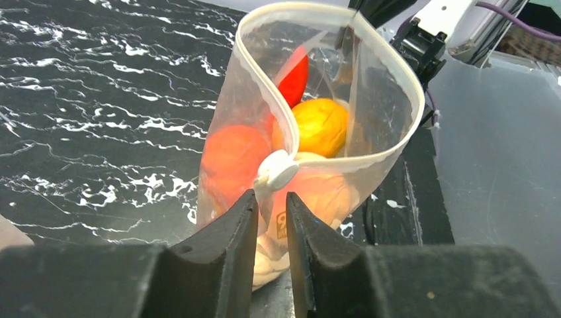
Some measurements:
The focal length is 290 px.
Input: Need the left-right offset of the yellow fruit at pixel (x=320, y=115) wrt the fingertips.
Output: Looks like 1.7 inches right.
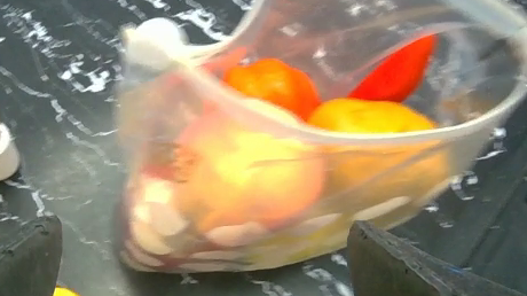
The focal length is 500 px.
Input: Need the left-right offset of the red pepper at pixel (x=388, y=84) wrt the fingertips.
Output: Looks like 4.2 inches right.
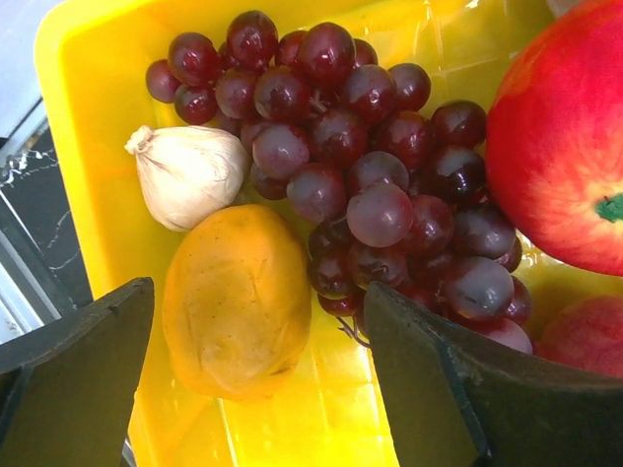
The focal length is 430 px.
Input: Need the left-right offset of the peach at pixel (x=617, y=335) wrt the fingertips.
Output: Looks like 4.5 inches right.
